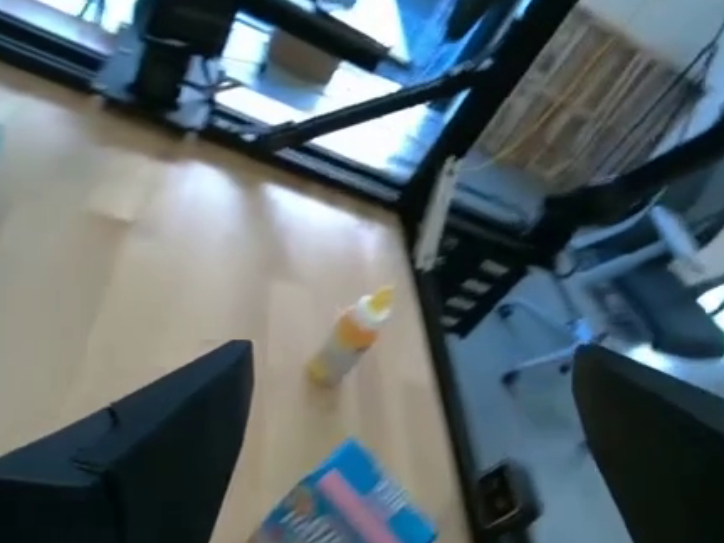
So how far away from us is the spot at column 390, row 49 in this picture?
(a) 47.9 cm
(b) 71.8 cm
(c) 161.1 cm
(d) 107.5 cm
(d) 107.5 cm

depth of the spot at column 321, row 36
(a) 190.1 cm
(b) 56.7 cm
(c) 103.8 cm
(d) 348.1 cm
(c) 103.8 cm

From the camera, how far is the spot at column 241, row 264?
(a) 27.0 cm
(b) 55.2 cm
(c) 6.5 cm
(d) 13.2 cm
(b) 55.2 cm

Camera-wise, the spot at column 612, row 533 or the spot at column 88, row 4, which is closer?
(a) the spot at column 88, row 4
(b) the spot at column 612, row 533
(a) the spot at column 88, row 4

